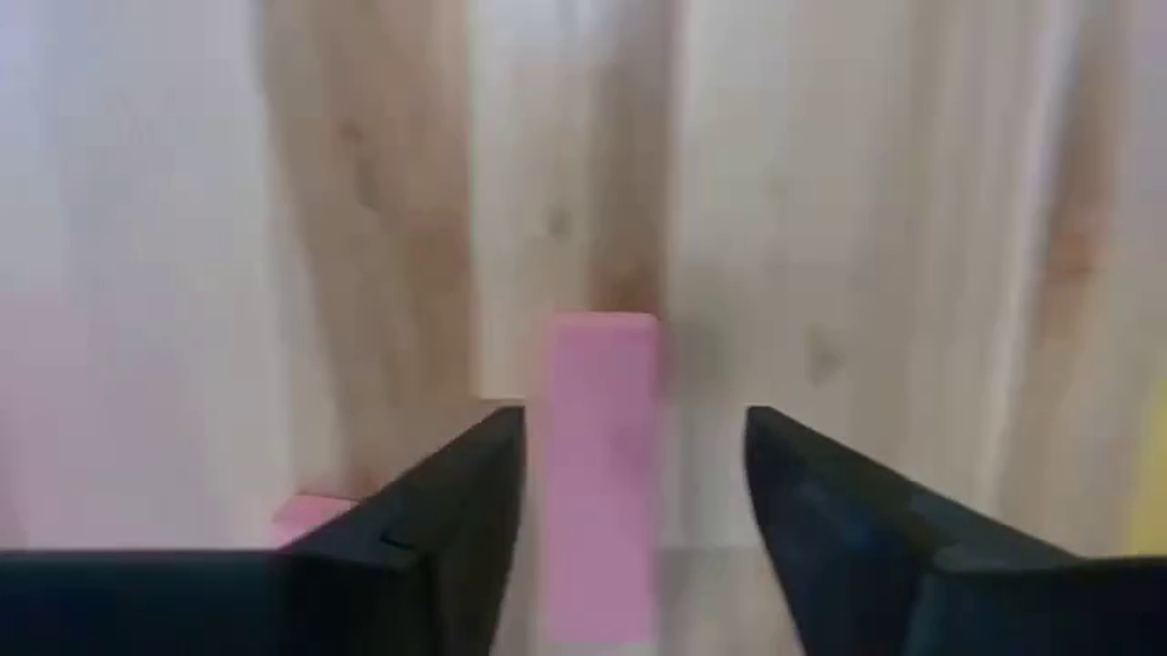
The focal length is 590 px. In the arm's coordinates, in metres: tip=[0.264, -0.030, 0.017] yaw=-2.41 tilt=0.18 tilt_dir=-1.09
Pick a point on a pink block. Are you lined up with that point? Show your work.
Pink block: at (602, 403)
Spot straight below the gripper: (628, 400)
Offset right in the image ≈ -0.006 m
Offset up in the image ≈ -0.001 m
Image right, in the arm's axes = (cos(yaw), sin(yaw)) = (cos(-2.41), sin(-2.41)) = (-0.744, -0.668)
Image up, in the arm's axes = (-sin(yaw), cos(yaw)) = (0.668, -0.744)
Move = offset right × image right + offset up × image up = -0.006 × (-0.744, -0.668) + (-0.001) × (0.668, -0.744) = (0.004, 0.005) m
Goal = tip + move = (0.264, -0.030) + (0.004, 0.005) = (0.268, -0.025) m
Length of the move = √(0.004² + 0.005²) = 0.006 m
Lined up (within 0.02 m)? 0.006 < 0.02, so yes
